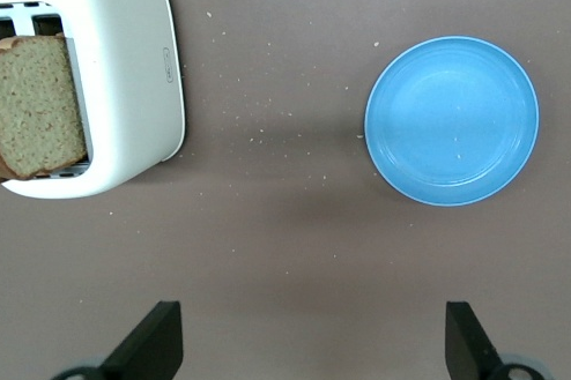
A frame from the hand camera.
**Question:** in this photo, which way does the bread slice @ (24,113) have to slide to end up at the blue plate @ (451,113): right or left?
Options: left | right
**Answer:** right

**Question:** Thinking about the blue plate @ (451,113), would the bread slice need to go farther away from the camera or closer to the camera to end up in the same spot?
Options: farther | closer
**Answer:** farther

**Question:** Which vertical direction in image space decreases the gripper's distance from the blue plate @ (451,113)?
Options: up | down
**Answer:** up

